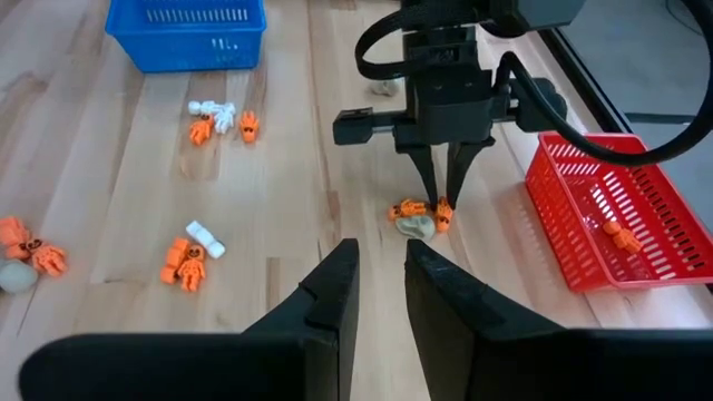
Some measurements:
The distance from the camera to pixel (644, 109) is 189 centimetres.
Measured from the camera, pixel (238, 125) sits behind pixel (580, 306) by 6 centimetres.
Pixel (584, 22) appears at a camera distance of 232 centimetres.
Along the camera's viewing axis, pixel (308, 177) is 35 centimetres out.
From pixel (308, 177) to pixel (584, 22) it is 273 centimetres.
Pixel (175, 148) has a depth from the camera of 35 centimetres.
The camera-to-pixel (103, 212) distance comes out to 30 centimetres.
